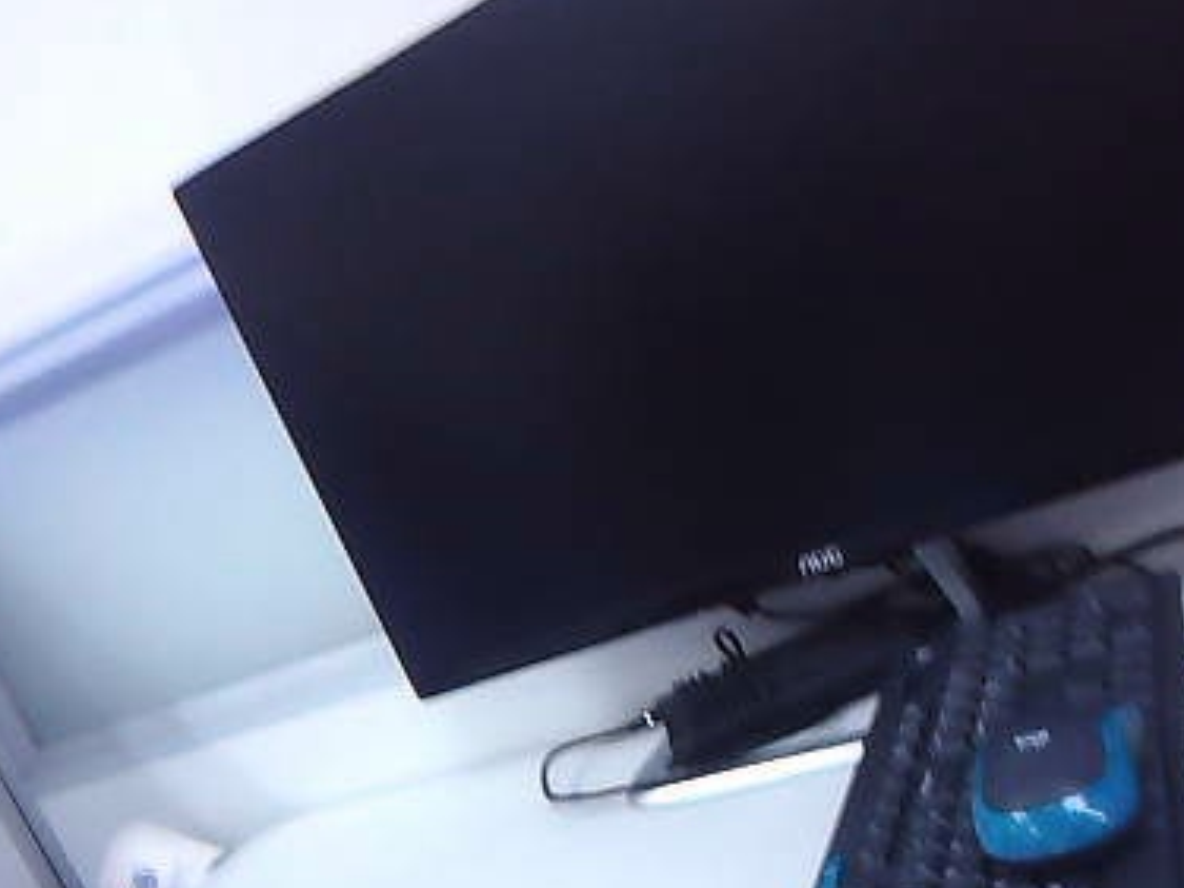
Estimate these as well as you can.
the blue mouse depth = 48 cm.
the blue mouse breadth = 5 cm.
